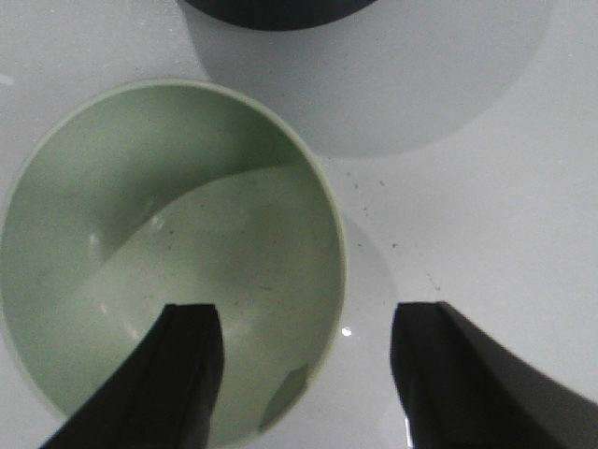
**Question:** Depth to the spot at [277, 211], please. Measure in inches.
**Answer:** 8.4 in.

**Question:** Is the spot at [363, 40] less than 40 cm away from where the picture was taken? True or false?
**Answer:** True.

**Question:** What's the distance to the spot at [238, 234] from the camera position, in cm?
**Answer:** 22.1 cm.

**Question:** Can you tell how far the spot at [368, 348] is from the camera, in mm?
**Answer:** 215 mm.

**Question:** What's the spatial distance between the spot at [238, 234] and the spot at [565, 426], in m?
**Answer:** 0.170 m.

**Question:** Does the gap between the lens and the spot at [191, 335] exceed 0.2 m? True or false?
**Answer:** False.

